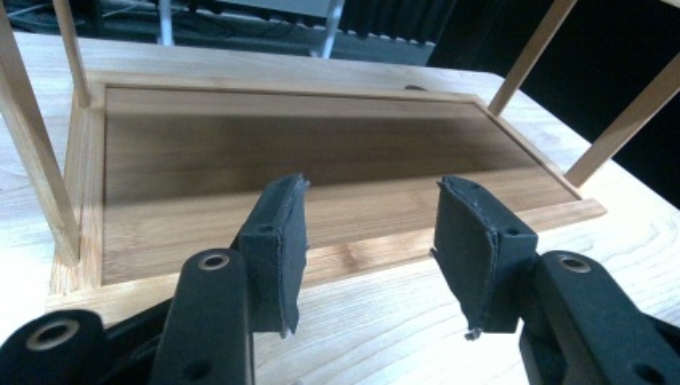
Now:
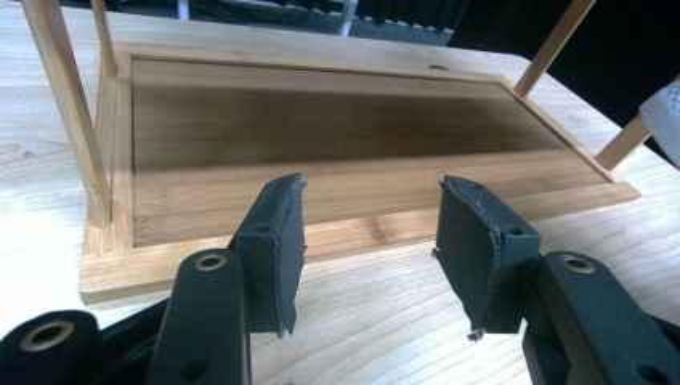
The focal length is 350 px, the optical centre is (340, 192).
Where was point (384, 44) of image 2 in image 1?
[361, 65]
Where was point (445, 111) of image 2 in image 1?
[419, 132]
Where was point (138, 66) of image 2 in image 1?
[113, 95]
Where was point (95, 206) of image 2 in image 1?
[61, 245]
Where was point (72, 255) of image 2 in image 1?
[40, 295]
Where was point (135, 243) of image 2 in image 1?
[104, 280]
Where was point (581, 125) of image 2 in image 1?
[552, 143]
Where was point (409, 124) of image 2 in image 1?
[384, 146]
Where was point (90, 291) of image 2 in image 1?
hidden
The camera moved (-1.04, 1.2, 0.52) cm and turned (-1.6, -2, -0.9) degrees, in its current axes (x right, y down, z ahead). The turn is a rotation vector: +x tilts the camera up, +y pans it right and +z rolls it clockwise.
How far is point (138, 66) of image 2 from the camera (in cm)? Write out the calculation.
In image 1: (113, 95)
Lens distortion: small
Corrected for the turn = (113, 95) rotated by (1.6, 2, 0.9) degrees = (130, 83)
Shift in y = 83 - 66 = 17 px
Pixels from centre = 83 - 192 = -109 px
Depth = (focal length · move down - pixels from centre · move ahead) / shift = (350 · 1.2 - (-109) · 0.52) / 17 = (420 - (-56.68)) / 17 = 476.68 / 17 = 28.0 cm
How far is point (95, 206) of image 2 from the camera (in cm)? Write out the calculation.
In image 1: (61, 245)
Lens distortion: small
Corrected for the turn = (61, 245) rotated by (1.6, 2, 0.9) degrees = (81, 230)
Shift in y = 230 - 206 = 24 px
Pixels from centre = 230 - 192 = 38 px
Depth = (focal length · move down - pixels from centre · move ahead) / shift = (350 · 1.2 - 38 · 0.52) / 24 = (420 - 19.76) / 24 = 400.24 / 24 = 16.7 cm
